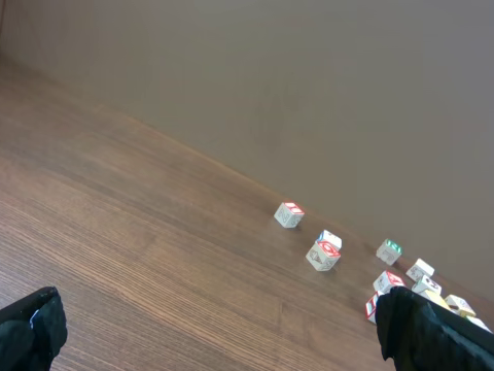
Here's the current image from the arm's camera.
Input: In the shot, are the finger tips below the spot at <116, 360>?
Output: No.
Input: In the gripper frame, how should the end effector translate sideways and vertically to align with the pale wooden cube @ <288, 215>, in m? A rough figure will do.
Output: It's 0.10 meters right and 0.20 meters down.
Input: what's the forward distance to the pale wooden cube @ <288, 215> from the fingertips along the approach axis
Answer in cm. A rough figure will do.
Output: 38 centimeters in the pointing direction.
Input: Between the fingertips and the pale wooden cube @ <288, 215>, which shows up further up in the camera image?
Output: In the camera image, the pale wooden cube @ <288, 215> appears further up.
